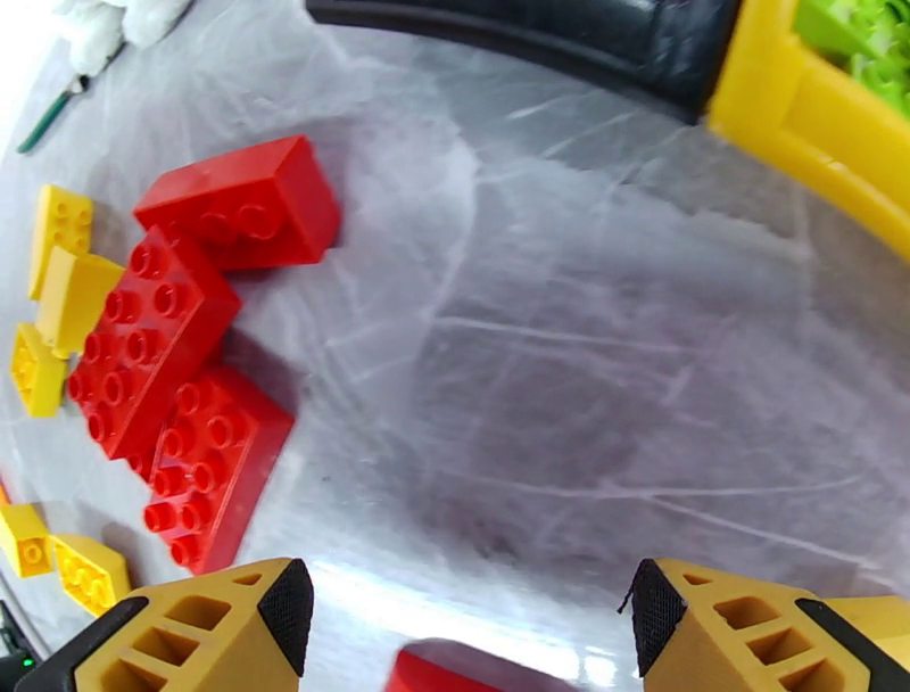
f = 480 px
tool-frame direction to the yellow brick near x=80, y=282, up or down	Up.
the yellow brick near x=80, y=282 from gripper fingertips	18.3 cm.
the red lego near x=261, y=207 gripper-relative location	Left by 5.5 cm / up by 6.6 cm / forward by 5.9 cm.
